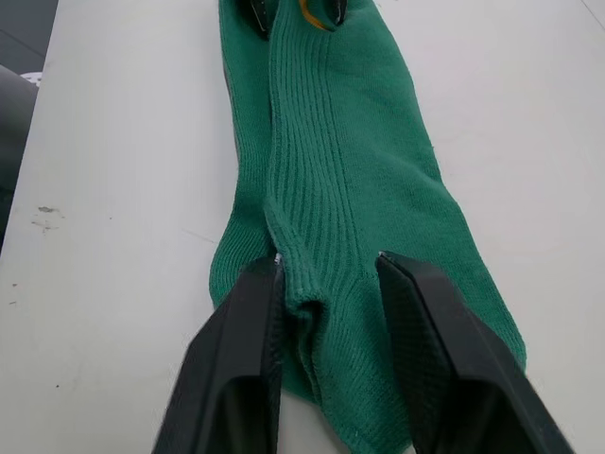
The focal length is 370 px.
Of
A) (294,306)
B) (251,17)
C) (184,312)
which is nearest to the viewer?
(294,306)

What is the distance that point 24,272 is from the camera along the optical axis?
119 mm

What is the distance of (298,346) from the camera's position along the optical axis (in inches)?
3.40

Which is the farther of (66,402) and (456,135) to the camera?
(456,135)

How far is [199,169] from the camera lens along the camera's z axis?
140 mm

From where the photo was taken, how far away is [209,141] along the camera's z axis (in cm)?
14.7

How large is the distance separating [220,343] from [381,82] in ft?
0.411

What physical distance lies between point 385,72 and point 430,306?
0.116 meters

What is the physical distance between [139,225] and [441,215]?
10.6cm

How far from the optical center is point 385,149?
137 mm

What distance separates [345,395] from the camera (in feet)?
0.283

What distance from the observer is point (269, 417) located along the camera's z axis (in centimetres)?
6.4

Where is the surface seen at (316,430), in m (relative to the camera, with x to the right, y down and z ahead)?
(0.004, 0.053, 0.095)

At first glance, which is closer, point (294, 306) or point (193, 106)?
point (294, 306)

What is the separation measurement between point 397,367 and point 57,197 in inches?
5.04

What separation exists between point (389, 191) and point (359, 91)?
4.7 cm

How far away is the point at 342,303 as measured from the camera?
9.9 cm

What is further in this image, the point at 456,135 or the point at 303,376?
the point at 456,135

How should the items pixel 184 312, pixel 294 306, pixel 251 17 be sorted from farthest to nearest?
pixel 251 17 → pixel 184 312 → pixel 294 306

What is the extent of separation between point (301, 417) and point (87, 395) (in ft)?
0.206

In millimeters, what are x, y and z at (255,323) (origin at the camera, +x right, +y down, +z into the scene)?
(-8, 18, 66)

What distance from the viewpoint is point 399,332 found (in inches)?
3.12

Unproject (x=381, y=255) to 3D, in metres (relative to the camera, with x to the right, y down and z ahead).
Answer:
(0.020, 0.008, 0.092)
